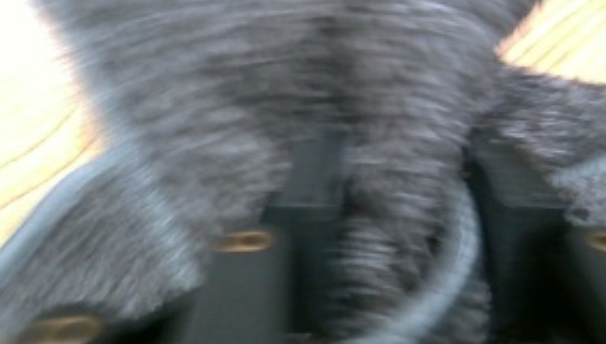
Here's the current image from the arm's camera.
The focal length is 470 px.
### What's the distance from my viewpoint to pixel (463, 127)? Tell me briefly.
Depth: 9.7 cm.

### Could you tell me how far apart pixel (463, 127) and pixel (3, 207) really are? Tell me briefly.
About 10.8 cm.

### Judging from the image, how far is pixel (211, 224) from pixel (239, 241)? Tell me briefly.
approx 1.9 cm

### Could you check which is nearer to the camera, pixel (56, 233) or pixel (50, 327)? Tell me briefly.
Pixel (50, 327), by the look of it.

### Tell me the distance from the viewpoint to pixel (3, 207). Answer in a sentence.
Its depth is about 11.7 cm.

